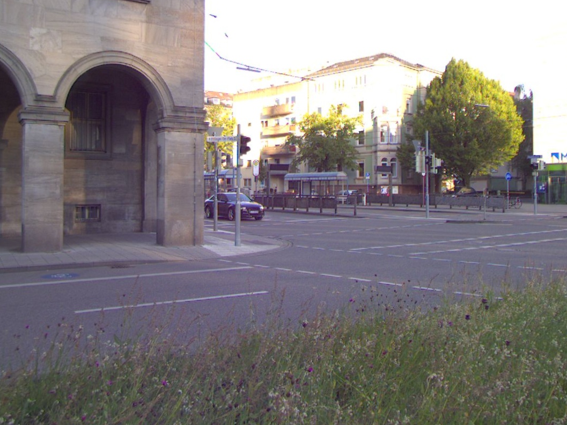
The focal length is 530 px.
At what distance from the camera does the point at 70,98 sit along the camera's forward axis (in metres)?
16.6

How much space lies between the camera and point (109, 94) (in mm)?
16948

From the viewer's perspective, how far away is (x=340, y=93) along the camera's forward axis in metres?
67.3

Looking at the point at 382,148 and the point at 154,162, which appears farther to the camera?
the point at 382,148

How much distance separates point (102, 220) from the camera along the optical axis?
17083 mm

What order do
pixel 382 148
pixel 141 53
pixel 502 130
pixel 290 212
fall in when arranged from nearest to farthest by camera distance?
pixel 141 53 → pixel 290 212 → pixel 502 130 → pixel 382 148

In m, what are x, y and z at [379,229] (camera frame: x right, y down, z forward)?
(3.63, 0.61, 20.44)

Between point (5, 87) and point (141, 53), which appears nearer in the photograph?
point (141, 53)

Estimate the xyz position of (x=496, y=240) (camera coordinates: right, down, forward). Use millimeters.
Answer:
(6340, 796, 16237)

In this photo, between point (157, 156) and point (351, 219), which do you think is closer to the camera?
point (157, 156)

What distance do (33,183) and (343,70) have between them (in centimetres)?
5824

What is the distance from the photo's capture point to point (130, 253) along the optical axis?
12.7m

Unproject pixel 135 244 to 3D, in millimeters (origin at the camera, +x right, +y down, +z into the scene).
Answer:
(-3992, 820, 14106)

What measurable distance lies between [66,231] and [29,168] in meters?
3.82

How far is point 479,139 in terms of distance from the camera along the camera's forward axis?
56.9 meters

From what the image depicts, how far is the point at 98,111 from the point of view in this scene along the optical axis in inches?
670

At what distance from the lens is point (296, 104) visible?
72404mm

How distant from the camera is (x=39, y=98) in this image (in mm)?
12635

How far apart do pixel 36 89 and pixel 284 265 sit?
24.5 ft

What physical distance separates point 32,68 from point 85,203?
5.42 meters

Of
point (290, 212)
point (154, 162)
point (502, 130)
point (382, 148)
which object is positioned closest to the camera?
point (154, 162)

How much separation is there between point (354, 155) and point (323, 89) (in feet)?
32.4

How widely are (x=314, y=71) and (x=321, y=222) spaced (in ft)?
162
